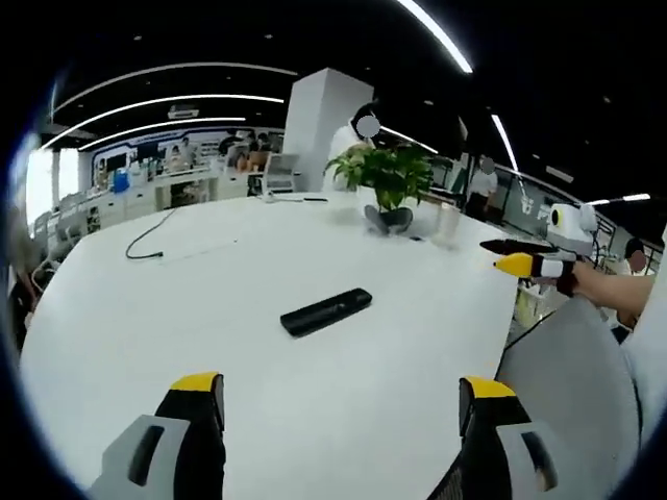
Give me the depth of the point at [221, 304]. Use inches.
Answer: ~11.9 inches
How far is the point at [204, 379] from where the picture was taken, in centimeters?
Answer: ~8.1 centimeters
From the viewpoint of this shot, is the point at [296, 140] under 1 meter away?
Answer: No
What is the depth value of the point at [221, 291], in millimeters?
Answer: ~332 millimeters
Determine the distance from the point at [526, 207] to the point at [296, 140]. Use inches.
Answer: ~224.4 inches
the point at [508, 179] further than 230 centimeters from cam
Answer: Yes
